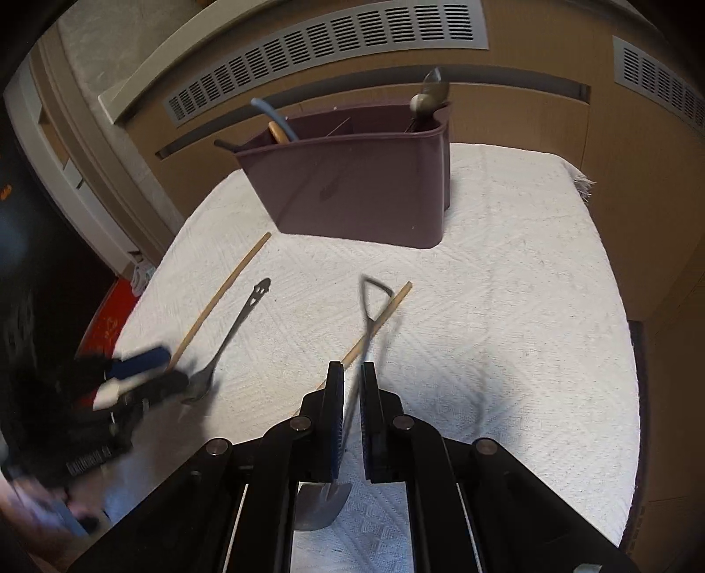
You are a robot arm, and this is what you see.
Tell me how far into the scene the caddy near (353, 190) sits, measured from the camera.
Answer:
20cm
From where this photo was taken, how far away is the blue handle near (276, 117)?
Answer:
20cm
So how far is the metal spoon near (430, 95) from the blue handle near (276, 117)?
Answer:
13cm
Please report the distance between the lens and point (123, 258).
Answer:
147cm
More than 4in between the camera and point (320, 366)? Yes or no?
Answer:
yes
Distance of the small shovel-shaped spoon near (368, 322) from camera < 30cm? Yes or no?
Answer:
yes
